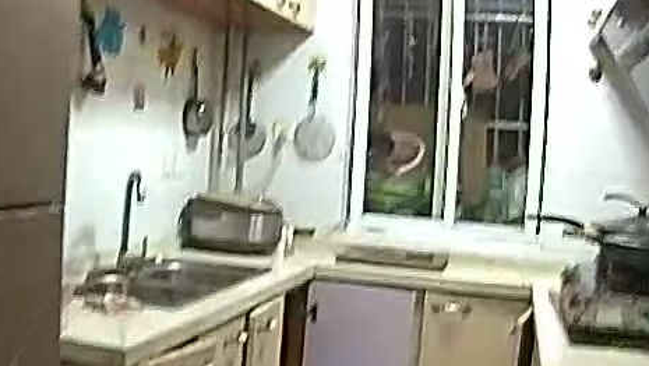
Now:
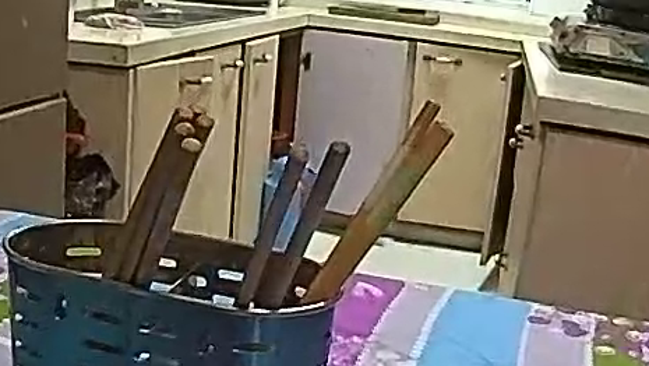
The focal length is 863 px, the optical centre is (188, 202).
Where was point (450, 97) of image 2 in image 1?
[458, 346]
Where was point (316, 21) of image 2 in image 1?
[322, 272]
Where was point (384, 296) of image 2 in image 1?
out of view
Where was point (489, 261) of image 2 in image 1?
out of view
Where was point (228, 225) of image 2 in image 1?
out of view
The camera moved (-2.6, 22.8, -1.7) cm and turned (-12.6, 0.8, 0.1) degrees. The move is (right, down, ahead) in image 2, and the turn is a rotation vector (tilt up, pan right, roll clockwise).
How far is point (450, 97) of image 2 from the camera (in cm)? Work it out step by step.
Same point in image 1: (458, 346)
Lens distortion: too large to triangulate
Depth ≈ 283.6 cm
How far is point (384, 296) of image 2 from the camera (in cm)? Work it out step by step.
Same point in image 1: out of view, so can't triangulate
Depth ≈ 70.2 cm
